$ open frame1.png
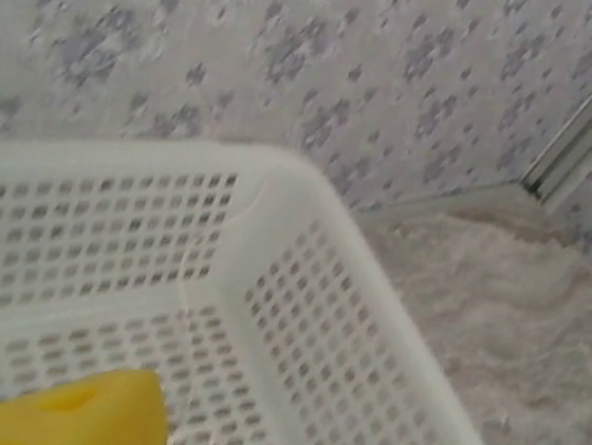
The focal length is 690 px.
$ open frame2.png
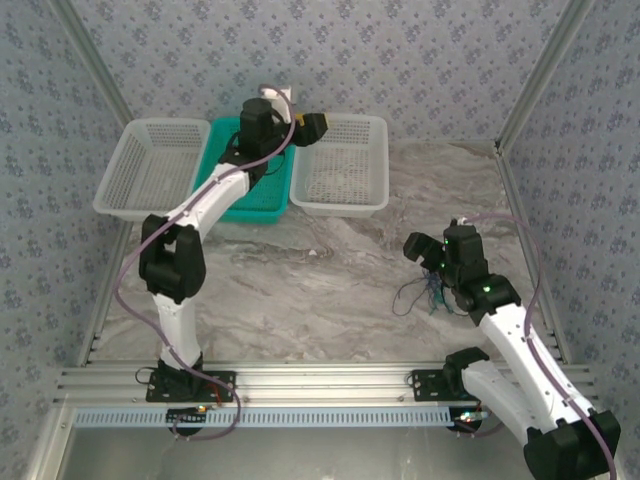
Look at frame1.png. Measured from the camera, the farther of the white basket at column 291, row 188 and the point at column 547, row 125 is the point at column 547, row 125.
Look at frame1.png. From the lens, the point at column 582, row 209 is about 74 cm away.
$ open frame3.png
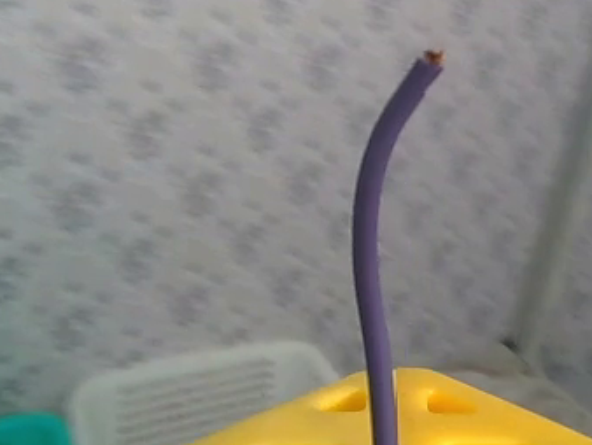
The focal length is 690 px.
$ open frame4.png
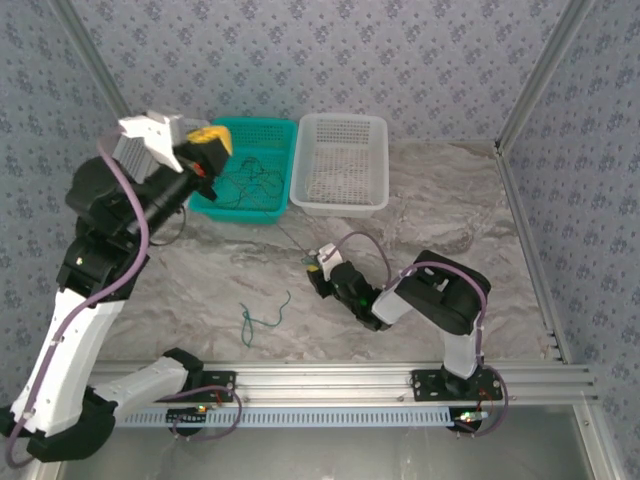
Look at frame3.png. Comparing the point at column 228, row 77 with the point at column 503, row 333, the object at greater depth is the point at column 503, row 333.
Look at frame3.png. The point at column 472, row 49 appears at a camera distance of 77 cm.
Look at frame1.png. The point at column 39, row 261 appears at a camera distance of 38 cm.
